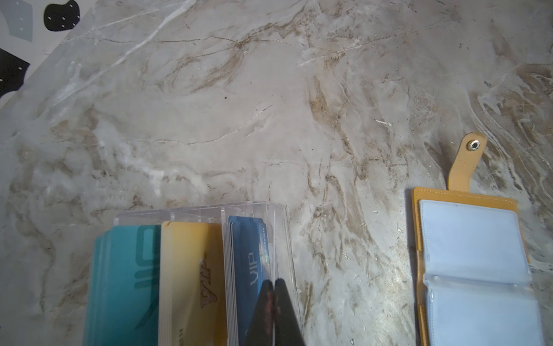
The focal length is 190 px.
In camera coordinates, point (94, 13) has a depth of twenty-five centimetres.
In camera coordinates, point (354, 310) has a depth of seventeen centimetres.
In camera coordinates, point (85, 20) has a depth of twenty-five centimetres.
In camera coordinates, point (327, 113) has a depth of twenty-two centimetres.
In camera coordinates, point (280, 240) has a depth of eighteen centimetres.
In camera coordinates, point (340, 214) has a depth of nineteen centimetres.
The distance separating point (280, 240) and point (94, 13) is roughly thirty-five centimetres.
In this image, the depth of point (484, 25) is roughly twenty-six centimetres.
